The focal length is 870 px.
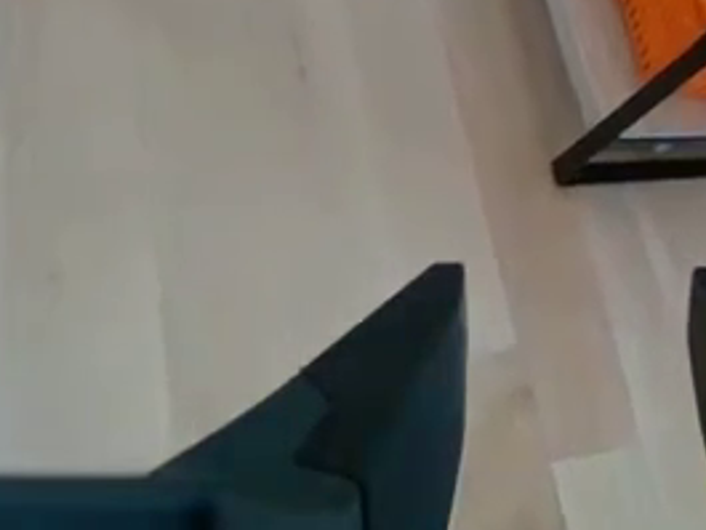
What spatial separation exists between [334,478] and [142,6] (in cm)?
33.7

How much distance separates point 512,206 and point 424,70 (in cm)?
7.6

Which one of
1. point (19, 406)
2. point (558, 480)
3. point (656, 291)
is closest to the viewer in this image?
point (19, 406)

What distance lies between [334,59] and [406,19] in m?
0.047

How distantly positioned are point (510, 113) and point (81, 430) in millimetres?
229

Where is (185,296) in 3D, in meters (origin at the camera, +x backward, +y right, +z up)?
(-0.330, -0.059, -0.011)

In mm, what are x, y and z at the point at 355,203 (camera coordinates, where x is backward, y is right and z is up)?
(-365, 2, 26)

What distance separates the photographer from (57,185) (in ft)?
1.083

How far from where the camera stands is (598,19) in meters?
0.385

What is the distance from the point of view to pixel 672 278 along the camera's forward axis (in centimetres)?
40.4

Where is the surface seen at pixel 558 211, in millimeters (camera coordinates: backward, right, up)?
(-396, 97, 25)

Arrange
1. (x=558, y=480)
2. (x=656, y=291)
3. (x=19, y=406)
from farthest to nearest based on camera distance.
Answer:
(x=656, y=291) > (x=558, y=480) > (x=19, y=406)

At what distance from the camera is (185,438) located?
0.315 meters

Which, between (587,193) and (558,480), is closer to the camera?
(558,480)

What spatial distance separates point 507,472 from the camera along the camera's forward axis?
34.6 cm

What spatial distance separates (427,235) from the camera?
0.370 m

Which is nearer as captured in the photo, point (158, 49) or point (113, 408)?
point (113, 408)

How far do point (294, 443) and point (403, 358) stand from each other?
0.058ft

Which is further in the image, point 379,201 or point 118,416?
point 379,201

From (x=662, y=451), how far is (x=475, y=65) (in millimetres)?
198

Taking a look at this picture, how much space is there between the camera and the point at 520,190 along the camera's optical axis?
393 mm

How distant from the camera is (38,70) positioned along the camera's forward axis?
1.123 ft

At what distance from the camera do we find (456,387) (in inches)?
3.89
